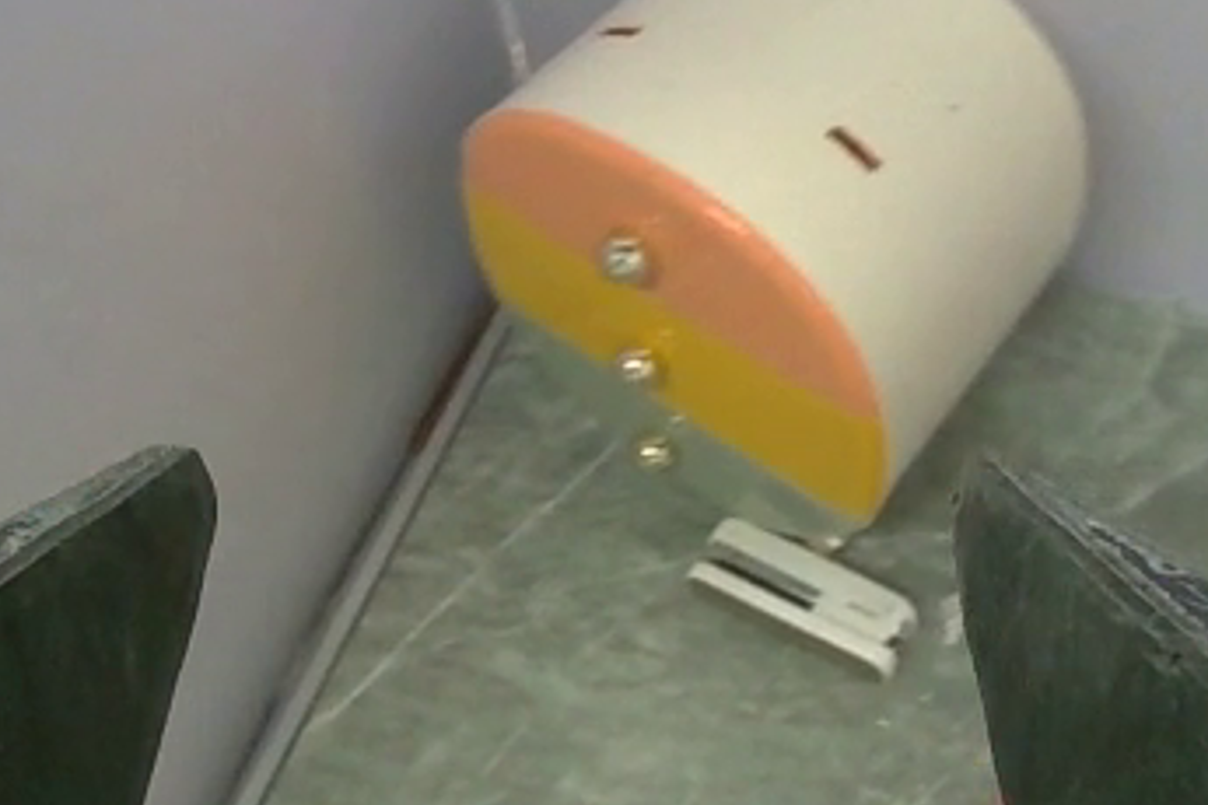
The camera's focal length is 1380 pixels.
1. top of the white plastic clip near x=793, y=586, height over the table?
It reaches 2.9 cm.
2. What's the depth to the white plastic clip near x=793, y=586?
The depth is 64.9 cm.
